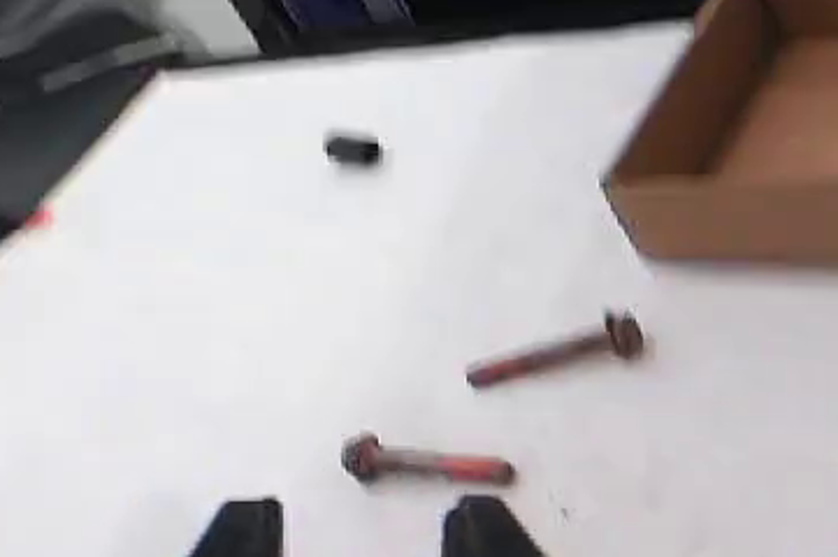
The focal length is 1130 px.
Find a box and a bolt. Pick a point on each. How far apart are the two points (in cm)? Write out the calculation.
Box: at (788, 147), depth: about 45.2 cm
Bolt: at (623, 340), depth: about 41.8 cm
Difference across the image: about 10.4 cm
Depth difference = 45.2 - 41.8 = 3.4 cm
Distance = sqrt(difference across the image^2 + depth difference^2) = sqrt(10.4^2 + 3.4^2) = 10.9 cm
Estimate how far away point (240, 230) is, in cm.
61.3
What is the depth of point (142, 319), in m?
0.601
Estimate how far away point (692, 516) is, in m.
0.357
